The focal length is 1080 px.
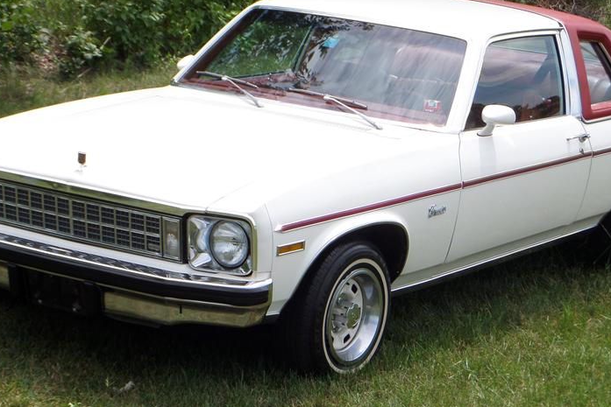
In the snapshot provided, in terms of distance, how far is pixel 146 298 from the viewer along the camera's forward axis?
14.4 ft

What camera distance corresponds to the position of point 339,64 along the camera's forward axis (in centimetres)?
563

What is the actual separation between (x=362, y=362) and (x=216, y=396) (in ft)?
2.42

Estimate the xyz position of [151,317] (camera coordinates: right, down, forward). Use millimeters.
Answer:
(-630, 465, 4412)

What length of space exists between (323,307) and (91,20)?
24.5 feet

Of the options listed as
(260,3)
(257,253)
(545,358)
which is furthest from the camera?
(260,3)

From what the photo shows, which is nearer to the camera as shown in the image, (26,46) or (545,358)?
(545,358)

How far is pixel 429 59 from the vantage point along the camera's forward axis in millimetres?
5493

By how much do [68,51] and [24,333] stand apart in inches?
251

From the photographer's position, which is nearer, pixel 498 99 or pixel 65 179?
pixel 65 179

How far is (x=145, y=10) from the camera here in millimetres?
11377

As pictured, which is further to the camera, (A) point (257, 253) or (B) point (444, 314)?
(B) point (444, 314)

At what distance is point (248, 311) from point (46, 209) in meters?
1.04

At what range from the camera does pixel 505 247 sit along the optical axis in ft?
18.7

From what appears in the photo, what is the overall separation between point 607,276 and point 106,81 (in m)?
5.93

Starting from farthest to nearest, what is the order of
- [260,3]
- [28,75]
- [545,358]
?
[28,75], [260,3], [545,358]

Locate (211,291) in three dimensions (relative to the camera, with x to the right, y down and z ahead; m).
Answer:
(-0.37, 0.35, 4.29)

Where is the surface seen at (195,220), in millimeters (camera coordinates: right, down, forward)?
(-442, 67, 4323)

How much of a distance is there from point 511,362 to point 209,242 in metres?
1.66

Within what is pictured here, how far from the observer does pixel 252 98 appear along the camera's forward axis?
221 inches

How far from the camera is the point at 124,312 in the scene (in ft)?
14.7

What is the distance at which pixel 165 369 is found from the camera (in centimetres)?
492

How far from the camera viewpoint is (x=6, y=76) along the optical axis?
34.6 feet
